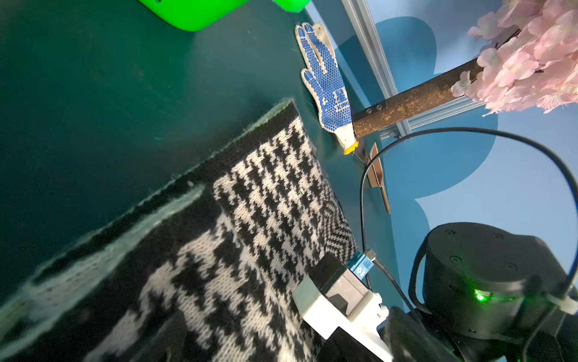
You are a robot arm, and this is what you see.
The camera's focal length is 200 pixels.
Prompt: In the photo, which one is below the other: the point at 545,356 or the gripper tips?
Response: the point at 545,356

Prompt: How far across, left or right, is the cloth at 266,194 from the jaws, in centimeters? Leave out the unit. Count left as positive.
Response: 1.7

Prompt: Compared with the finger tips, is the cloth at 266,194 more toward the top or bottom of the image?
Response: top

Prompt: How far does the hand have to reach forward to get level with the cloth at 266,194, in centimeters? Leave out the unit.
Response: 9.8

